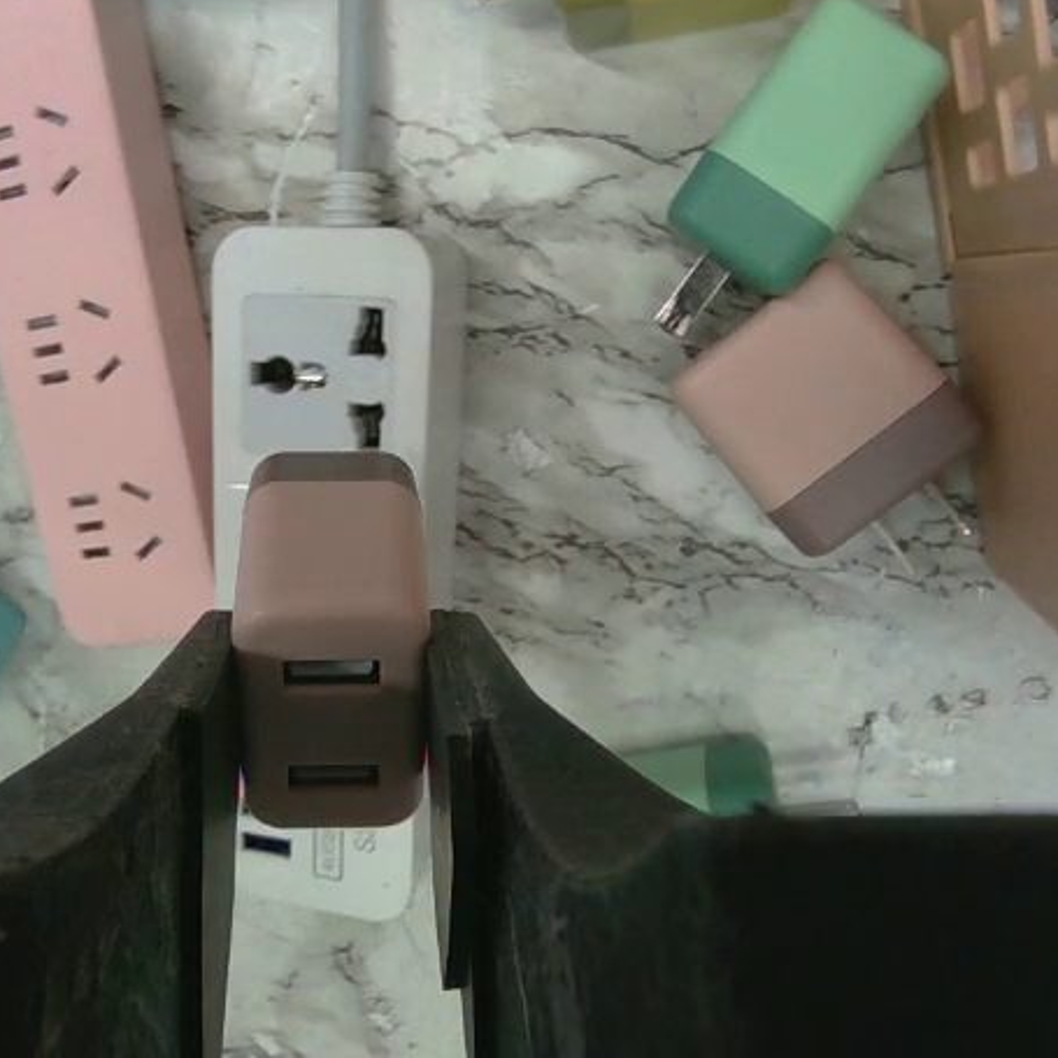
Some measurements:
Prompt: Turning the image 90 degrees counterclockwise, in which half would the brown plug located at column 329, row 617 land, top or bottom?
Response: bottom

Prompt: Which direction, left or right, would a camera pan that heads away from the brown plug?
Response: right

